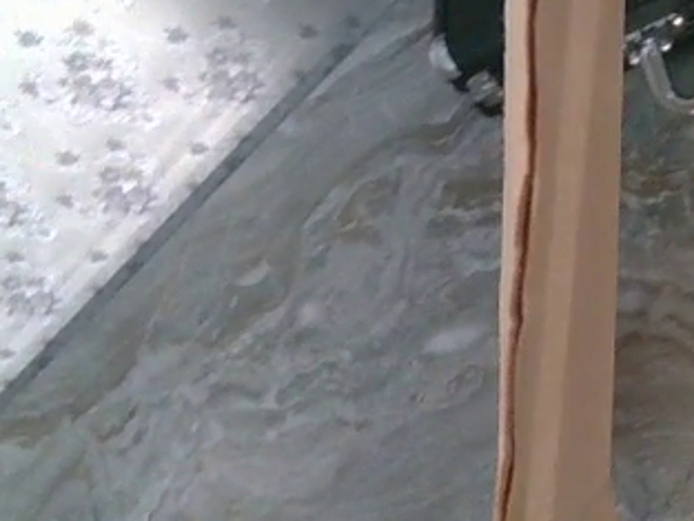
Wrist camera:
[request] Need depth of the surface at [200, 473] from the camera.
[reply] It's about 51.6 centimetres away.
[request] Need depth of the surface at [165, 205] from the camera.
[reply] It's about 67.8 centimetres away.
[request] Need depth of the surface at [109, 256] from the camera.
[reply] It's about 69.3 centimetres away.
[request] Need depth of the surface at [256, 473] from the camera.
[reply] It's about 48.2 centimetres away.
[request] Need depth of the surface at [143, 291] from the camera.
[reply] It's about 65.3 centimetres away.
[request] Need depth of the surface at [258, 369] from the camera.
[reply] It's about 52.0 centimetres away.
